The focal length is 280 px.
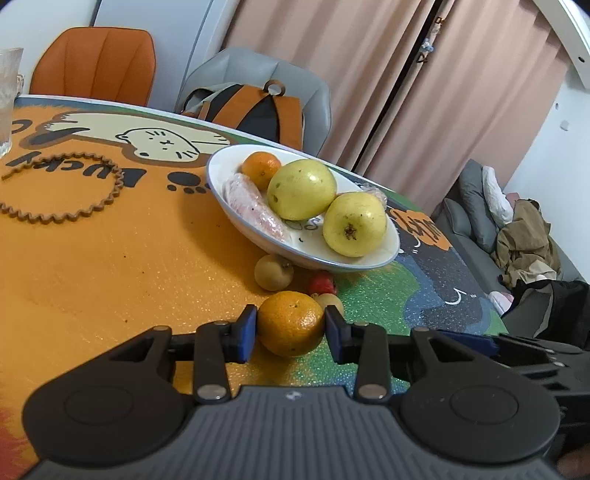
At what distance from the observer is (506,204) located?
1.588m

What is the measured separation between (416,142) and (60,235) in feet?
5.983

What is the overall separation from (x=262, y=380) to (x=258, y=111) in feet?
2.277

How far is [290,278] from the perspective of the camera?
19.4cm

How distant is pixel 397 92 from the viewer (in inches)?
53.38

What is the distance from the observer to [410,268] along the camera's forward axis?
32.1cm

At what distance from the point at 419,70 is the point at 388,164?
65.3 cm

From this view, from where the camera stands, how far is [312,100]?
29.67 inches

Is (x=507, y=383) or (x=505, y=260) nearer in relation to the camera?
(x=507, y=383)

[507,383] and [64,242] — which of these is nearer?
[507,383]

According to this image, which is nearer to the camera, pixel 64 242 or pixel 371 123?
pixel 64 242

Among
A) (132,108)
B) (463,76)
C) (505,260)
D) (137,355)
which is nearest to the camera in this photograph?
(137,355)

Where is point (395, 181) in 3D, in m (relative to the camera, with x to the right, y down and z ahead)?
(0.692, -0.432, 1.719)

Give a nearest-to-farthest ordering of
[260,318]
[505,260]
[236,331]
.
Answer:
[236,331]
[260,318]
[505,260]

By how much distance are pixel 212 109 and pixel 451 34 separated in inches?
60.95

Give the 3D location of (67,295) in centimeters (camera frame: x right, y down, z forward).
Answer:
(-13.8, 3.1, 12.4)

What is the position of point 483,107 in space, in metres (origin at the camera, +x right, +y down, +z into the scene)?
(1.349, -0.968, 1.394)

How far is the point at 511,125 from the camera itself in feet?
4.896

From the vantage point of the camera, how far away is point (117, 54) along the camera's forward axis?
0.636 meters

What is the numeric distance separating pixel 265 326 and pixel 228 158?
0.635 feet

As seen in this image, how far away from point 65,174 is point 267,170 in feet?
0.710

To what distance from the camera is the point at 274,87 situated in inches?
27.23

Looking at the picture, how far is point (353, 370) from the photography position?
0.569ft
